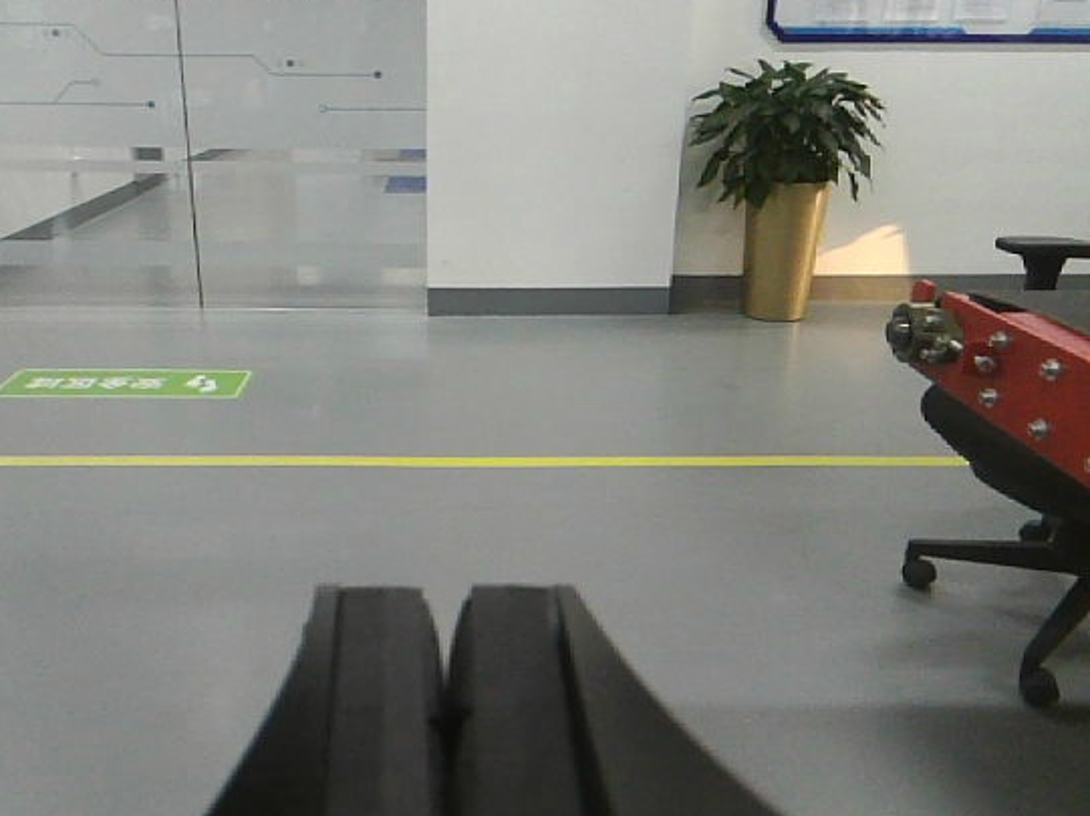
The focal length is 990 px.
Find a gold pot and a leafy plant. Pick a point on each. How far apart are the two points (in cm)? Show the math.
Gold pot: at (782, 230), depth ≈ 370.2 cm
Leafy plant: at (782, 123), depth ≈ 345.4 cm
Gap in the image plane ≈ 34.2 cm
Depth gap = 370.2 - 345.4 = 24.8 cm
Total distance = sqrt(gap in the image plane^2 + depth gap^2) = sqrt(34.2^2 + 24.8^2) = 42.2 cm
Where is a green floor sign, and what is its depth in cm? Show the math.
Position in the image: (35, 381)
Edges: (3, 383), (246, 383)
Size in pixels = 246 - 3 = 243 px
True size ≈ 75.2 cm
Distance = focal length * true size / size in pixels = 990 * 75.2 / 243 = 306.4 cm
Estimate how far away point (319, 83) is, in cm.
365.6
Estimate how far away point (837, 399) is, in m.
2.955
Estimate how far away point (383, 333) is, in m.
3.613
